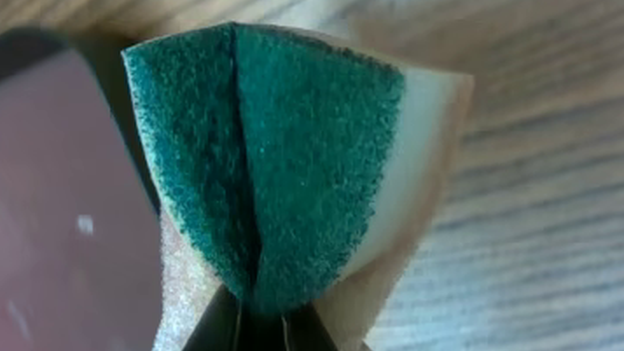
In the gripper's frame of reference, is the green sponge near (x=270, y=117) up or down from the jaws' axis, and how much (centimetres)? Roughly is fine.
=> 3 cm up
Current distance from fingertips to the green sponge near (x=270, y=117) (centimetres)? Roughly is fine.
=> 3 cm
